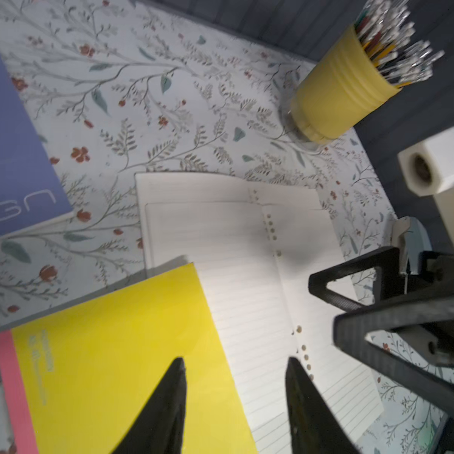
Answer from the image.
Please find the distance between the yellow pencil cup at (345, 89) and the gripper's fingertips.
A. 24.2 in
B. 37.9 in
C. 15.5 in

C

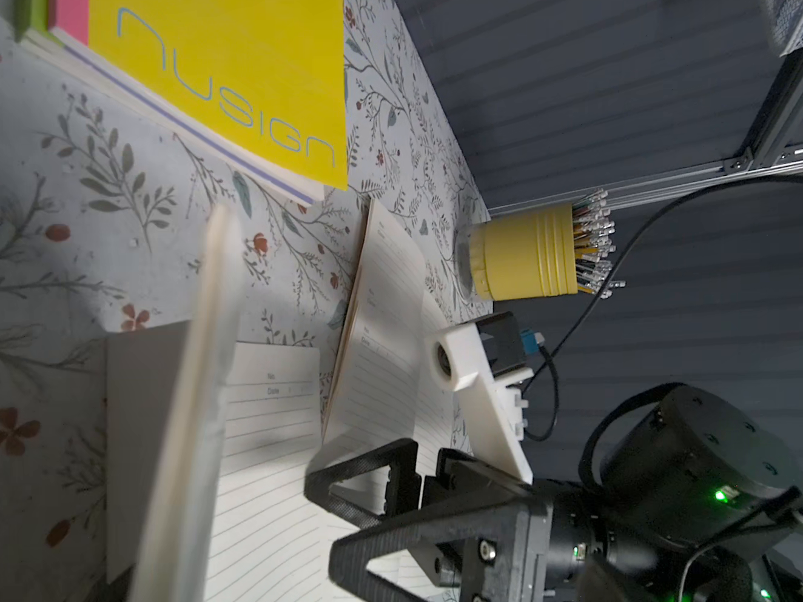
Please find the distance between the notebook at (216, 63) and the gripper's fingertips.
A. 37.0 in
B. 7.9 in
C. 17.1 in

B

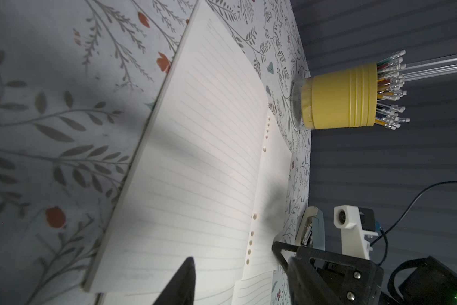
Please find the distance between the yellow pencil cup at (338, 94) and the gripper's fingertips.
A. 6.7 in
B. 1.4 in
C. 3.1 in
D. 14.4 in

D

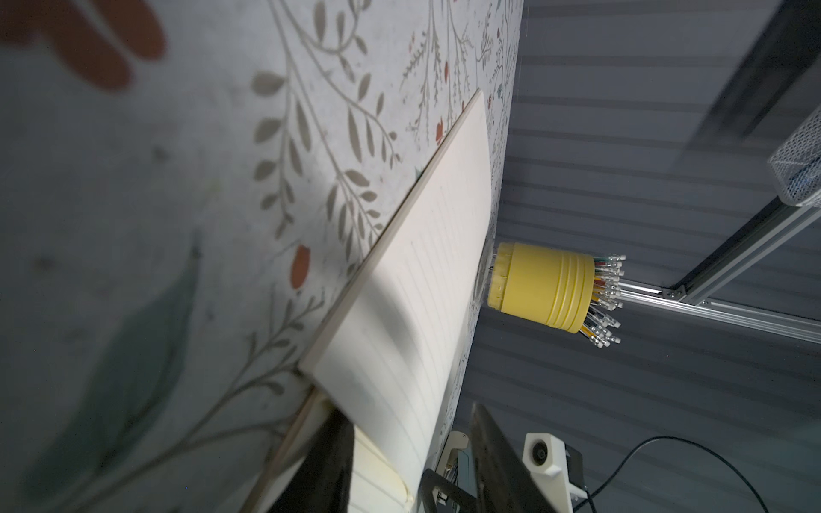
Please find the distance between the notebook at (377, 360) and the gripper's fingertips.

0.8 in.

